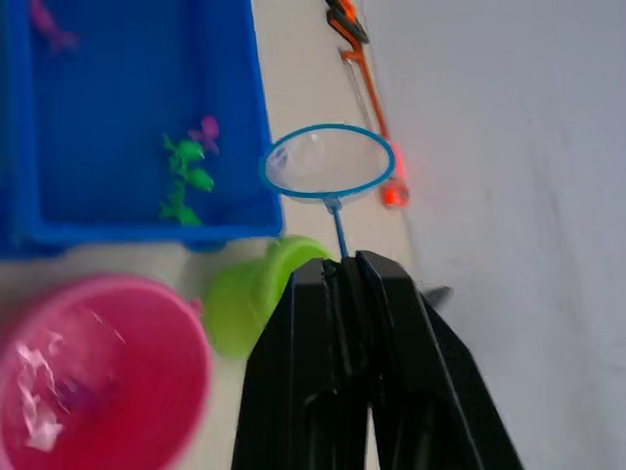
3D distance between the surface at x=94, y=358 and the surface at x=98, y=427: 39 millimetres
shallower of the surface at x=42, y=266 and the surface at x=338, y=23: the surface at x=42, y=266
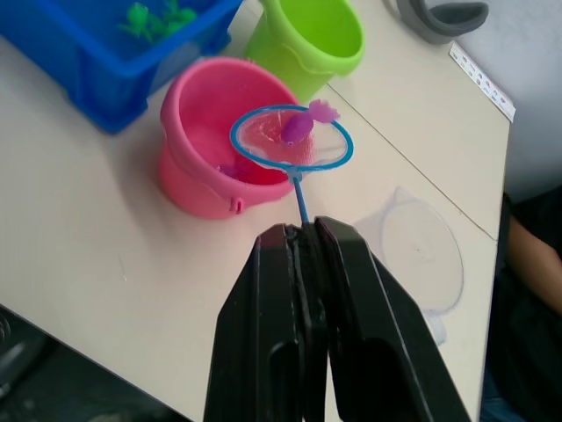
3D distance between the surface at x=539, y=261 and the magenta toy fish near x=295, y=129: 873 millimetres
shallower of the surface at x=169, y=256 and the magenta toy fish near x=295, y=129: the magenta toy fish near x=295, y=129
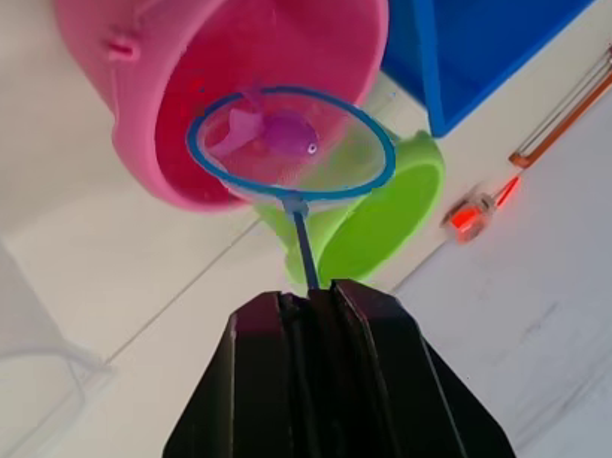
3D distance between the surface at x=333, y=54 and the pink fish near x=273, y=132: 53 millimetres
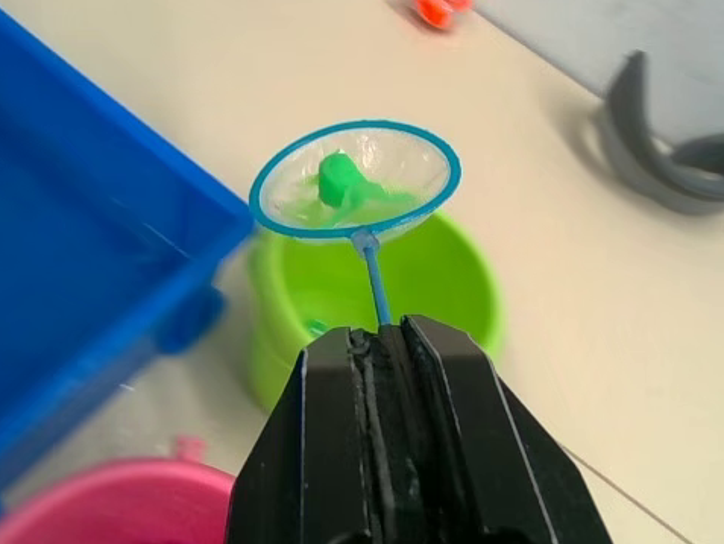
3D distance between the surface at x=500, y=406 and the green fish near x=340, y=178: 150 millimetres
